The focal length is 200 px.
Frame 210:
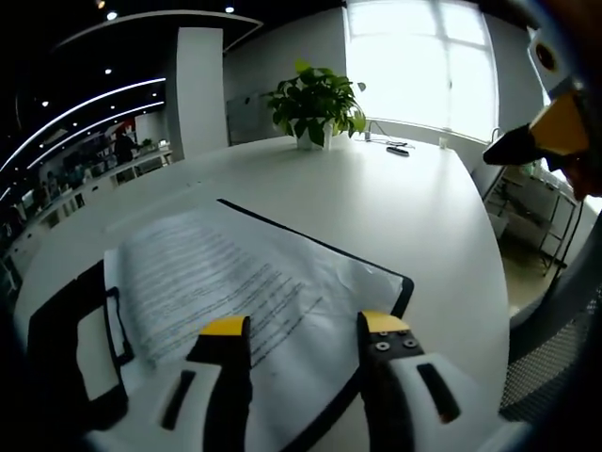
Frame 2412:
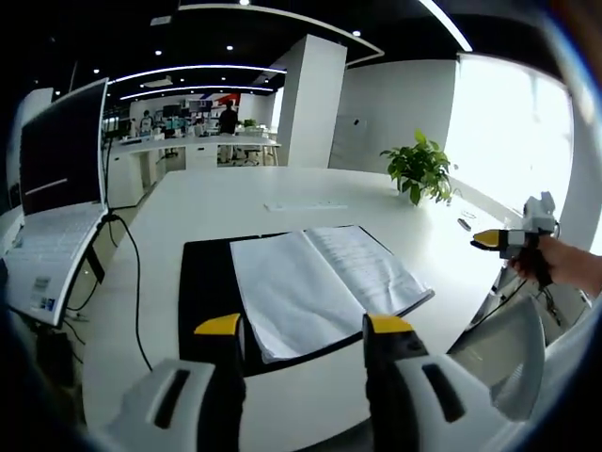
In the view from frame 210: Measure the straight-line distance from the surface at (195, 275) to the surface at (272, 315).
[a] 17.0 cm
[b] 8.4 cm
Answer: b
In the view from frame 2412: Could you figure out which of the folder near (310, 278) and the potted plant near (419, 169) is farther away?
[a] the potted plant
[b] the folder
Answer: a
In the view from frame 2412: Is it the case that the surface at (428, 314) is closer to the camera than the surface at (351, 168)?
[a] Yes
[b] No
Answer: a
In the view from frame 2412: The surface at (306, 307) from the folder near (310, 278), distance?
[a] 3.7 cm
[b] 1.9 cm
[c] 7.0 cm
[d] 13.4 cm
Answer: c
